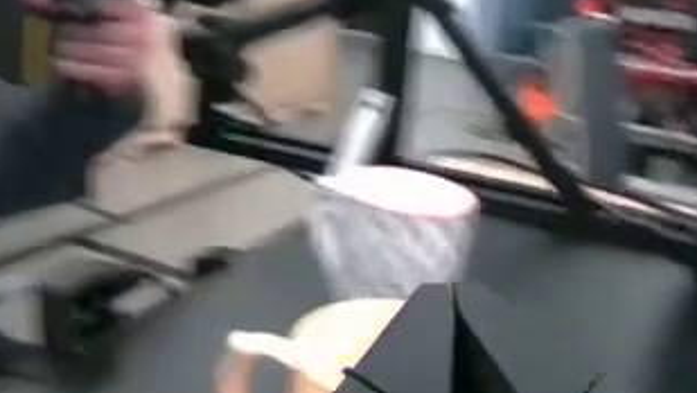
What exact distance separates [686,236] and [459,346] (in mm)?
703

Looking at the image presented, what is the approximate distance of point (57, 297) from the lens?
426 millimetres

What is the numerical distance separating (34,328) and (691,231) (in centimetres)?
60.2

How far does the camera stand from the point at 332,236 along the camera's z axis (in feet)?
1.54

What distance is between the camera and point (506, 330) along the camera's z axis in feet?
0.28

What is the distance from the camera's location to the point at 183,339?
1.550 feet

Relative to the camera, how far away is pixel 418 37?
2.557 feet

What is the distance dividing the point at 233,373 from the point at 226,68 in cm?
61.6

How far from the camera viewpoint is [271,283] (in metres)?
0.56

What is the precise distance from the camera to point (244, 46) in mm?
902

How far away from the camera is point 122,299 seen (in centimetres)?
47.7

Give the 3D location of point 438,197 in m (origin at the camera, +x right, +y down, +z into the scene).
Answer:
(0.057, 0.001, 0.454)

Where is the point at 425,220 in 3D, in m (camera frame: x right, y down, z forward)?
(0.045, 0.014, 0.426)

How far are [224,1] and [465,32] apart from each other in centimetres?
29.9

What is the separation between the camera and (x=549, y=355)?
0.08 meters

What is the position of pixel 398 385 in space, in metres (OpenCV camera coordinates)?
(0.005, 0.019, 0.072)
